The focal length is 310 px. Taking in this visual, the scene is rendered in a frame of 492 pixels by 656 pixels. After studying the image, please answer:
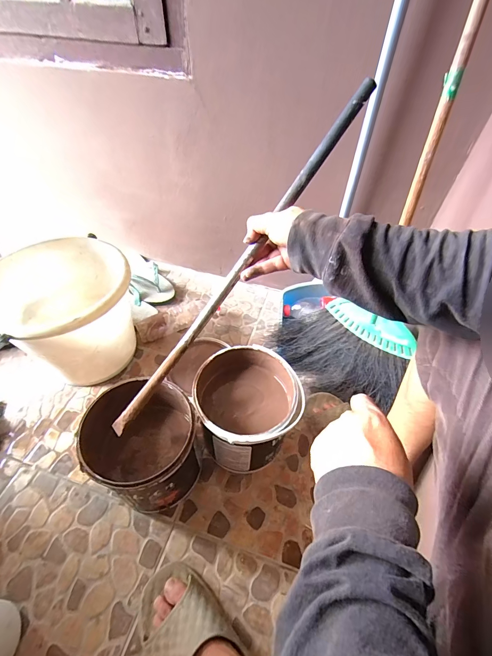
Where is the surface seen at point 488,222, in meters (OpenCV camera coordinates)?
(0.368, -0.160, 0.476)

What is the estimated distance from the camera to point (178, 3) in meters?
0.60

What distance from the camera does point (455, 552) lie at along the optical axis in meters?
0.28

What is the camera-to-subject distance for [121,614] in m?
0.49

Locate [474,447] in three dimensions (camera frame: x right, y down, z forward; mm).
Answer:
(237, 124, 325)

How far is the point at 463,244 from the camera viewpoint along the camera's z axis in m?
0.29

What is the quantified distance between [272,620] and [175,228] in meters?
0.93

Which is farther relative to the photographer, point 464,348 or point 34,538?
point 34,538

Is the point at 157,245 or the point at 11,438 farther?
the point at 157,245

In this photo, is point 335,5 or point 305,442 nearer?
point 335,5

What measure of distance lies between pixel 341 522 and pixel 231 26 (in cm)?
78.6

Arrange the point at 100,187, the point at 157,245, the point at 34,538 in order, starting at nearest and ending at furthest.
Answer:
the point at 34,538
the point at 100,187
the point at 157,245

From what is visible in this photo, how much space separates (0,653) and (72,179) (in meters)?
1.03

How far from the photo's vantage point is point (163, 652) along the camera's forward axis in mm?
431

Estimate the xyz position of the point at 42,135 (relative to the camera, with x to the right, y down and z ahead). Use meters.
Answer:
(-0.564, -0.533, 0.866)

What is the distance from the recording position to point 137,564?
0.53 meters

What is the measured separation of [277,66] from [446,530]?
758 millimetres

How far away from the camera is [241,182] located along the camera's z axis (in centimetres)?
82.8

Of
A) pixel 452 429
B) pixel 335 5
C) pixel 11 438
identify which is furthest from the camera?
pixel 11 438

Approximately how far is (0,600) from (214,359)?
1.639 feet

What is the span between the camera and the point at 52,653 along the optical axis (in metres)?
0.46

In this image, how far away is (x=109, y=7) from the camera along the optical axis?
2.105ft

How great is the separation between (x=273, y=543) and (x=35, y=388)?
2.094 ft
